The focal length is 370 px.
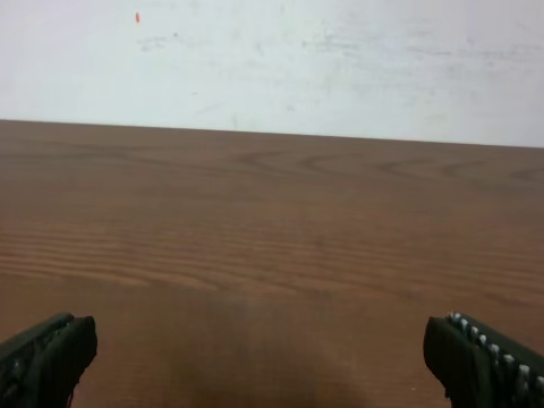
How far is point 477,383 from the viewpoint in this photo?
0.242 feet

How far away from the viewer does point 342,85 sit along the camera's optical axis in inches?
22.68

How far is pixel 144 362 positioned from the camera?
26.2cm

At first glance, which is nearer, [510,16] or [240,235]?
[240,235]

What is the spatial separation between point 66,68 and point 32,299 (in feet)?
1.357

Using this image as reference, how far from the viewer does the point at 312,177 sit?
50.0 cm

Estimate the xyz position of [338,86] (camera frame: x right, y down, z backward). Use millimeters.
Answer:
(103, -183, -577)

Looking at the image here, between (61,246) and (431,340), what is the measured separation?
1.189 ft

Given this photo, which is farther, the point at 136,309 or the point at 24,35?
the point at 24,35

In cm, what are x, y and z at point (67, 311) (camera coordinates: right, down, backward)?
(-16.7, 8.7, -29.5)

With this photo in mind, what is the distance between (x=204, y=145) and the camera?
1.850 ft

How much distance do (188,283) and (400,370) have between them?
0.185 meters

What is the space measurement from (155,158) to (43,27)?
26.3 centimetres

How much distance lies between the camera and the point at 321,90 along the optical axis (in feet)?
1.901

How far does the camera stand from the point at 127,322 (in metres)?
0.289

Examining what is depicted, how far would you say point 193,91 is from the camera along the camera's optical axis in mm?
583

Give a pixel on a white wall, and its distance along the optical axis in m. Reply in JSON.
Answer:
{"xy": [351, 57], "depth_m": 0.553}

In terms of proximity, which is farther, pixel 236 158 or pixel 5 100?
pixel 5 100
